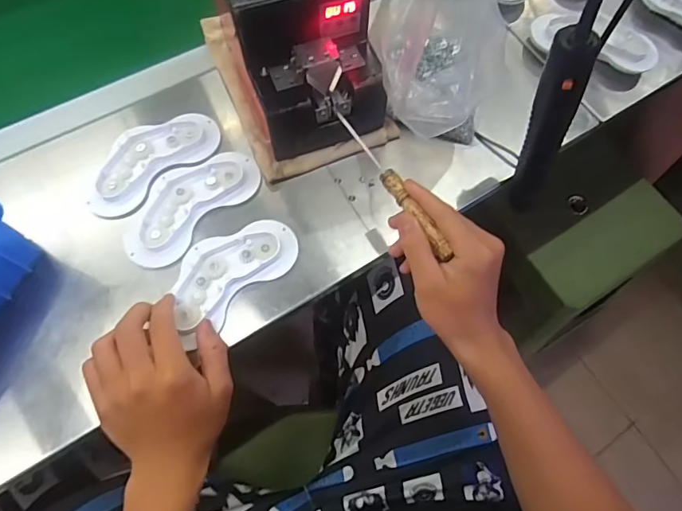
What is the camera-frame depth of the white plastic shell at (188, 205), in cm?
47.6
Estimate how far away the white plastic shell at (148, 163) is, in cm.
49.5
